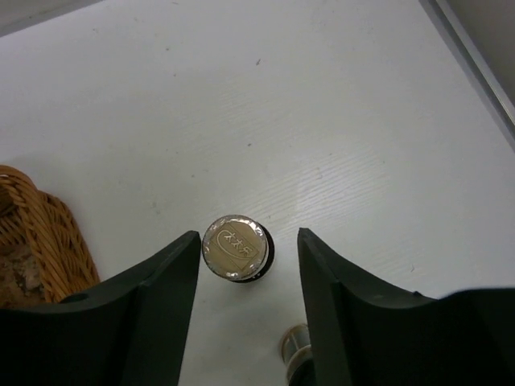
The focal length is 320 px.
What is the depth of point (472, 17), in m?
0.338
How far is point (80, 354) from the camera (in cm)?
5.6
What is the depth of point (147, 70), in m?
0.324
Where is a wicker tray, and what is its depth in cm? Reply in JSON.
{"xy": [36, 220], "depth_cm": 22.9}
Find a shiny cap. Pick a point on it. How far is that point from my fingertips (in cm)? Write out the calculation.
Where the fingertips would meet: at (248, 236), depth ≈ 14.9 cm
Shiny cap: at (235, 244), depth ≈ 13.6 cm
Forward = object depth − fingertip depth = 13.6 − 14.9 = -1.3 cm
Right of the fingertips ≈ -0.5 cm
Down from the fingertips ≈ 0.2 cm
Straight-line distance = √(forward² + right² + down²) = √((-1.3)² + (-0.5)² + 0.2²) = 1.4 cm
